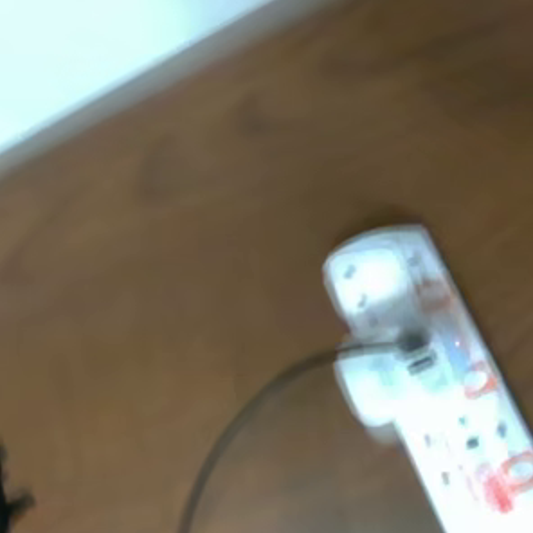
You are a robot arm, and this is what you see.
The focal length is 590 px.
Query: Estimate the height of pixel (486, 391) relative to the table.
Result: Approximately 2.4 cm.
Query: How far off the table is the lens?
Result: Approximately 38.9 cm.
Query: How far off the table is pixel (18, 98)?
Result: Approximately 3.7 cm.
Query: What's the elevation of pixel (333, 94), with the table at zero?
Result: Approximately 0.0 cm.
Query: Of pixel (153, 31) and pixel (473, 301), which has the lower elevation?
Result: Pixel (473, 301).
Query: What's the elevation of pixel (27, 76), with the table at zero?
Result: Approximately 5.2 cm.
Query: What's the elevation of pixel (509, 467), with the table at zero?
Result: Approximately 2.6 cm.
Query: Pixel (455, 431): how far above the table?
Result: Approximately 2.7 cm.
